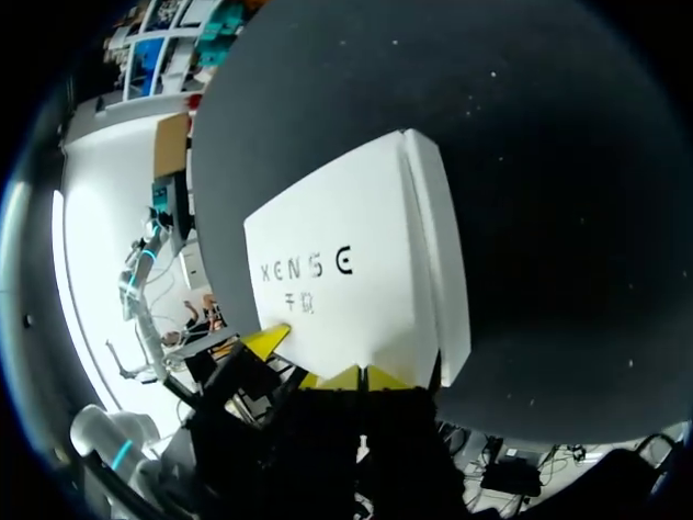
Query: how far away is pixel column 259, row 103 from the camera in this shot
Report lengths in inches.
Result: 9.7
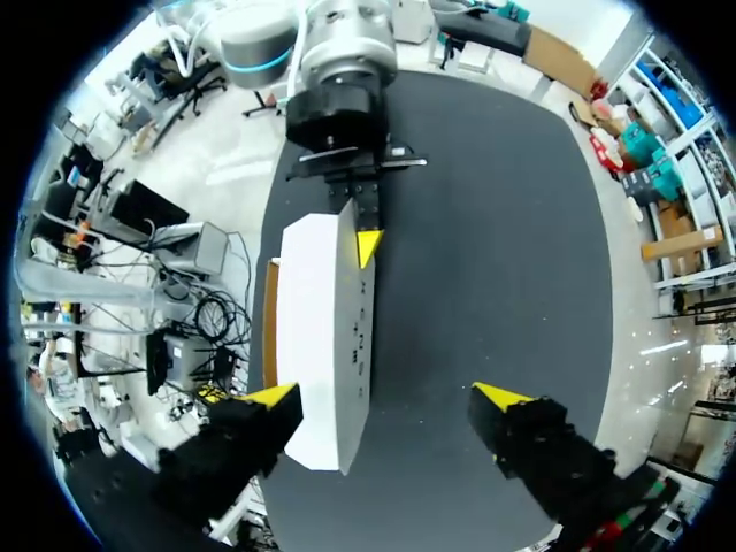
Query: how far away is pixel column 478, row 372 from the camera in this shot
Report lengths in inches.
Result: 12.9
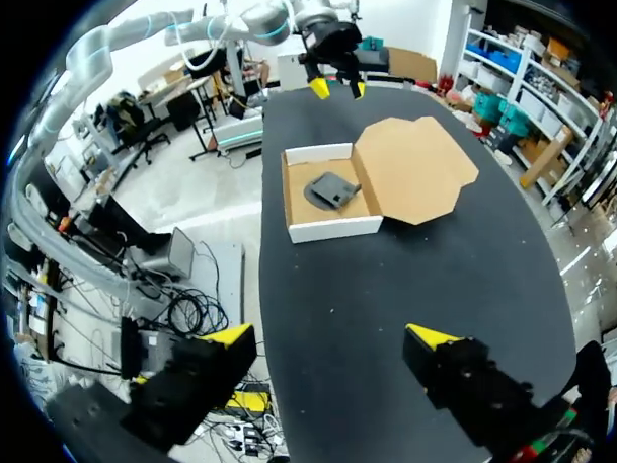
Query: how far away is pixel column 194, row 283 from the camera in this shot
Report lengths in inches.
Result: 40.5
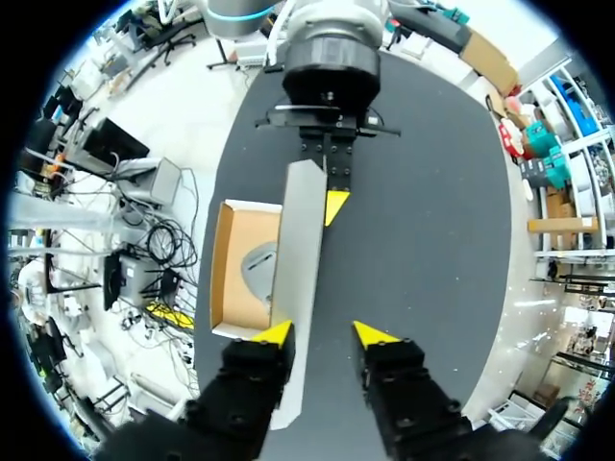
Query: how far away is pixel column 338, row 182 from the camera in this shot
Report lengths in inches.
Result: 6.8
